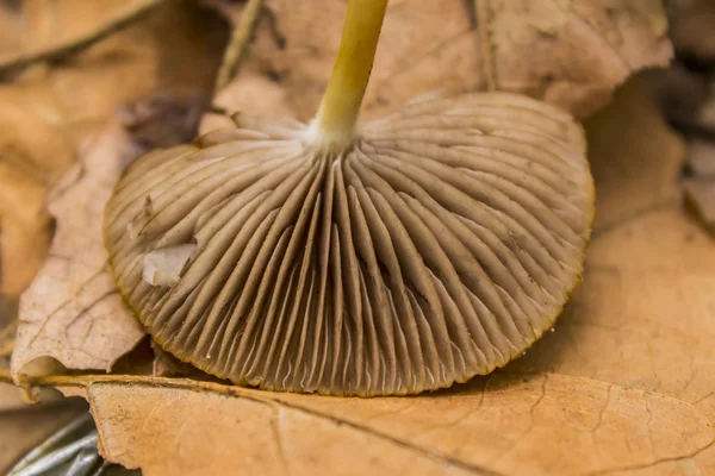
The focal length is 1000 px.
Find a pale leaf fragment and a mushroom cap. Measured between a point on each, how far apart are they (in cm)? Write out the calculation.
Pale leaf fragment: pixel (80, 273), depth ~ 9.7 cm
Mushroom cap: pixel (359, 246), depth ~ 9.0 cm
Offset across the image ~ 2.7 cm
Depth offset = 9.7 - 9.0 = 0.7 cm
Distance = sqrt(offset across the image**2 + depth offset**2) = sqrt(2.7**2 + 0.7**2) = 2.8 cm
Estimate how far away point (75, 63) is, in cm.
12.0
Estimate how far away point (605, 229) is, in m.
0.108
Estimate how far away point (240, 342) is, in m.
0.090
